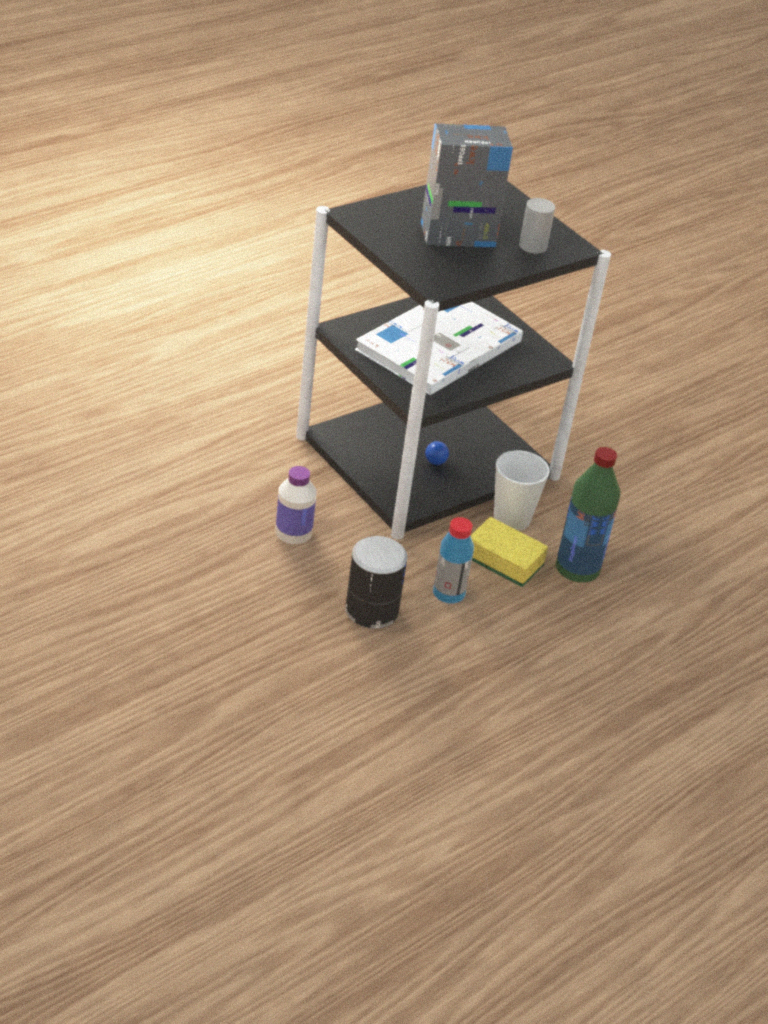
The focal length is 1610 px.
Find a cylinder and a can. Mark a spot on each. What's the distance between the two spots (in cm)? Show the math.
Cylinder: pixel (537, 225), depth ~ 217.8 cm
Can: pixel (375, 582), depth ~ 212.4 cm
Gap across the image ~ 52.9 cm
Depth gap = 217.8 - 212.4 = 5.4 cm
Straight-line distance = sqrt(gap across the image**2 + depth gap**2) = sqrt(52.9**2 + 5.4**2) = 53.2 cm
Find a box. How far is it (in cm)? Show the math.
Position in the image: (466, 185)
Opposite edges: (458, 245), (475, 125)
Size in the image = sqrt((475 - 458)**2 + (245 - 125)**2) = 121 px
True size ~ 16.2 cm
Depth = focal length * true size / size in the image = 1610 * 16.2 / 121 = 215.6 cm
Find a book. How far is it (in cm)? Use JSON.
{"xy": [453, 343], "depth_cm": 232.8}
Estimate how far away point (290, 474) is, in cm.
224.4
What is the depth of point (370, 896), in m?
1.850
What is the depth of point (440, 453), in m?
2.424
